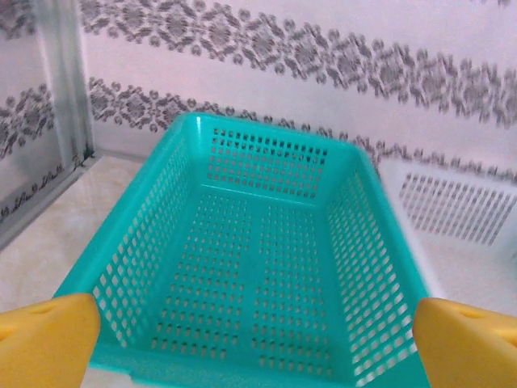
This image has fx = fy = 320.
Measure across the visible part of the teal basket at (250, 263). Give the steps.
Real span ≈ 26.8 cm
Edge pixels: (85, 250), (409, 250)
Span in pixels = 409 − 85 = 324 px
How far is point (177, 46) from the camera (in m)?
0.44
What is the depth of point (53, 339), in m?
0.07
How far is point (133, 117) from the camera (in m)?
0.51
